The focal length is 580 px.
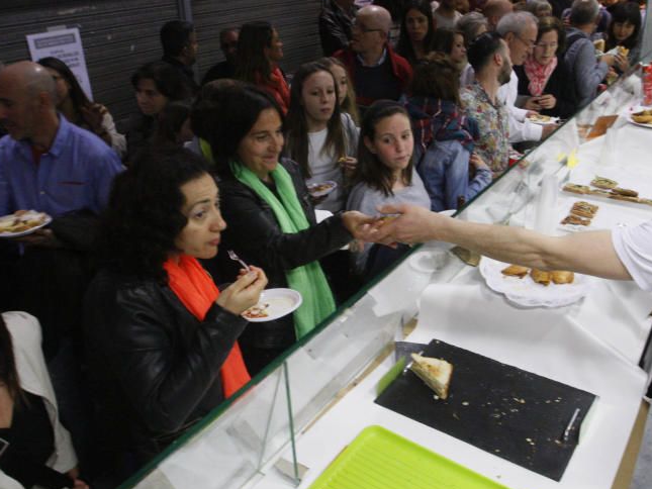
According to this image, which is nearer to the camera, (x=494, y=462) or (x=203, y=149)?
(x=494, y=462)

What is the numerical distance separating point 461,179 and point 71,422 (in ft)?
8.19

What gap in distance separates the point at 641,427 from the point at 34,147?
10.9 ft

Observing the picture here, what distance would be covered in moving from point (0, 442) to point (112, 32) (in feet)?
15.6

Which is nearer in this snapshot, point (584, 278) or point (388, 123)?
point (584, 278)

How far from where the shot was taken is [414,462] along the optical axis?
5.56 feet

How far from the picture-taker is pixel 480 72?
422 centimetres

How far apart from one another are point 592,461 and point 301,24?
708 centimetres

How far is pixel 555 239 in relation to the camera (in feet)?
6.32

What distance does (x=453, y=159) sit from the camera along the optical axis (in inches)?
140

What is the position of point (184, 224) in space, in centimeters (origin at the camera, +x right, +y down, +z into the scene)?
(-48, -7, 200)

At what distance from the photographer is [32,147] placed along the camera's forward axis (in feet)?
11.2

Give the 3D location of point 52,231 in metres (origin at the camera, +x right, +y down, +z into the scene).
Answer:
(-1.38, -0.07, 3.04)

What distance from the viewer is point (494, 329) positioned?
2194 mm

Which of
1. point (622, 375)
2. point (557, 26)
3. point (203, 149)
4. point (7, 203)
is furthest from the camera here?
point (557, 26)

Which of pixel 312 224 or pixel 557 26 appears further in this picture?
pixel 557 26

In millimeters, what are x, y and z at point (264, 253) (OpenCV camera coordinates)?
(-271, 37, 2618)

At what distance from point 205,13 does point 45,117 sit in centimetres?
363

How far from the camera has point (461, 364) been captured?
80.3 inches

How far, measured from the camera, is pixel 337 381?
195 cm

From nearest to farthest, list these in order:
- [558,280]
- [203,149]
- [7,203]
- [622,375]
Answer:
[622,375], [558,280], [203,149], [7,203]

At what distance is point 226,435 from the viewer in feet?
5.04

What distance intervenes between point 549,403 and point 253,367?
1.37 m
